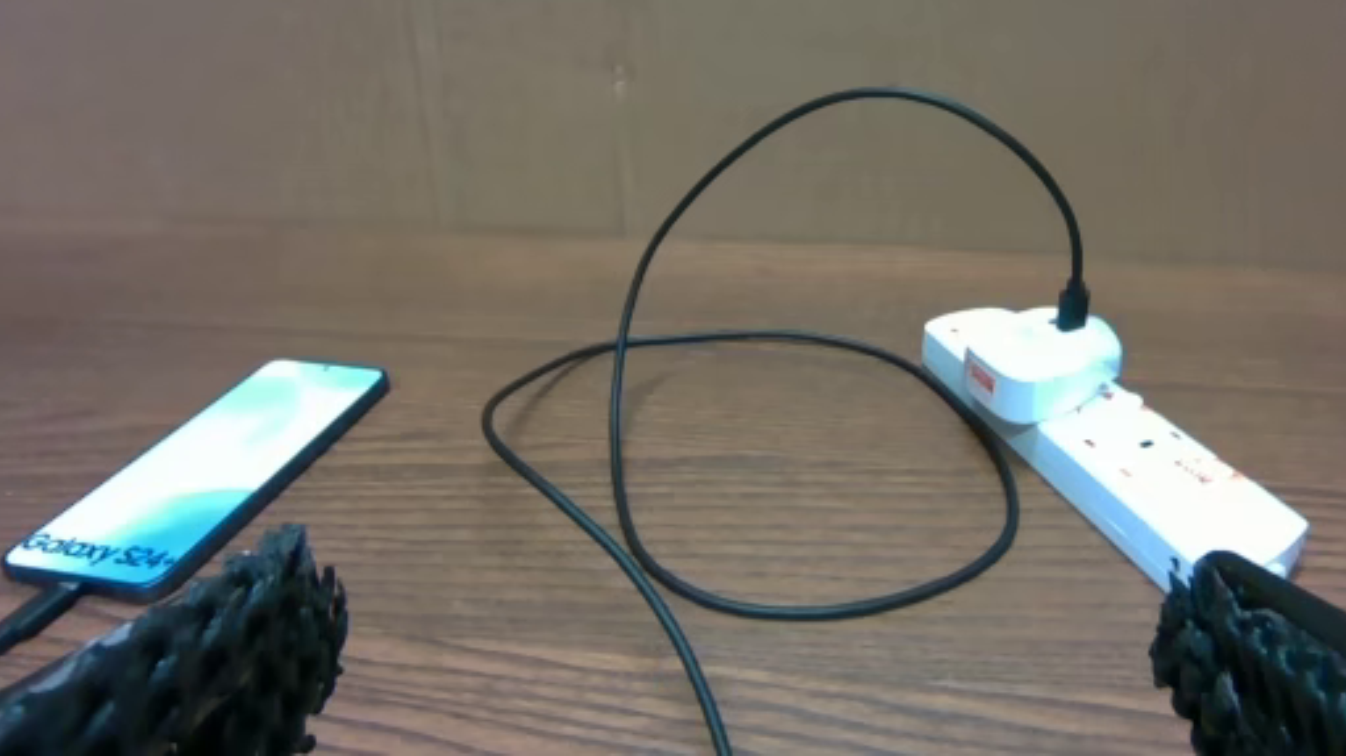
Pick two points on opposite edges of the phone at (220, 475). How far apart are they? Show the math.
Real size ≈ 15.5 cm
Edges: (75, 581), (366, 369)
Size in the image = √((366 − 75)² + (581 − 369)²) = 360 px
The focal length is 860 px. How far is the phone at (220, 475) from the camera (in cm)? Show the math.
Distance = focal length × real size / size in the image = 860 × 15.5 / 360 = 37.0 cm
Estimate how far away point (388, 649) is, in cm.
30.9
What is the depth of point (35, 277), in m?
0.588
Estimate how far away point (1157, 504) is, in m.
0.343
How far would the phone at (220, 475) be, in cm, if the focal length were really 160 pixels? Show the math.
Distance = focal length × real size / size in the image = 160 × 15.5 / 360 = 6.9 cm
